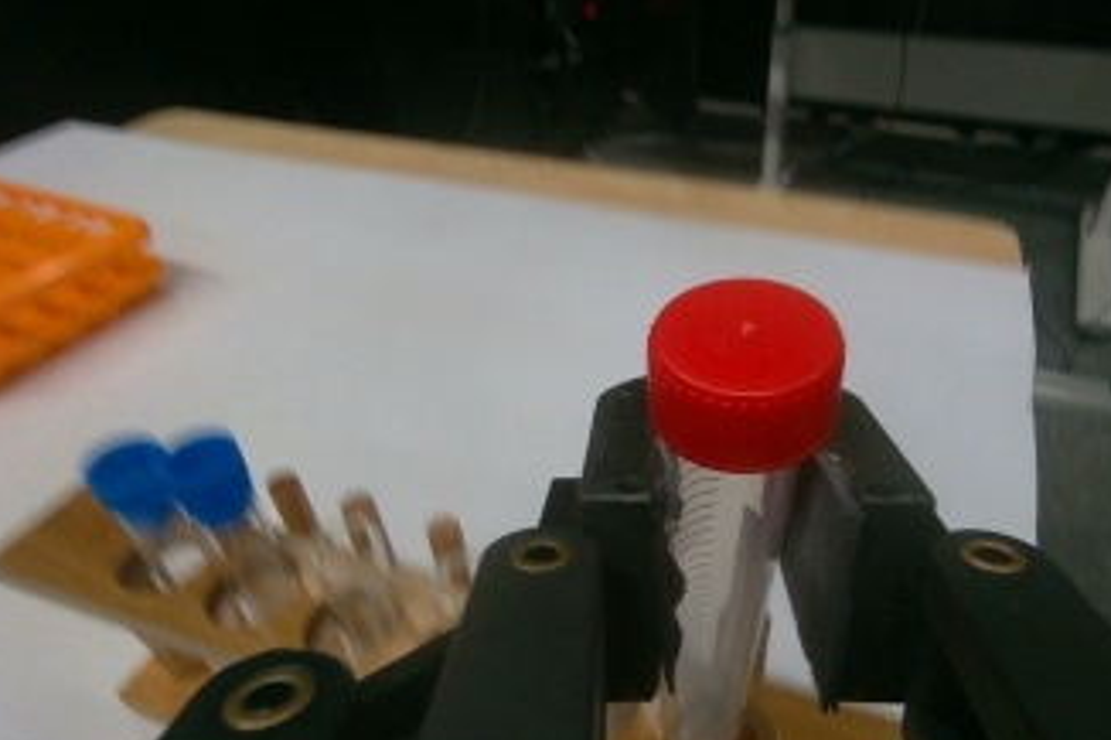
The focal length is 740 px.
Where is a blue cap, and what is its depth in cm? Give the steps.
Pixel: (127, 468)
Endpoints: (123, 438), (135, 526)
Size in the image = sqrt((135 - 123)^2 + (526 - 438)^2) = 89 px
Real size ≈ 2.0 cm
Depth = focal length * real size / size in the image = 740 * 2.0 / 89 = 16.6 cm
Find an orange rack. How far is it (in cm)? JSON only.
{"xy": [42, 257], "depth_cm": 38.9}
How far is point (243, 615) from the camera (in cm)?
17.8
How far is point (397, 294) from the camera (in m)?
0.44
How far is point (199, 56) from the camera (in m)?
1.45
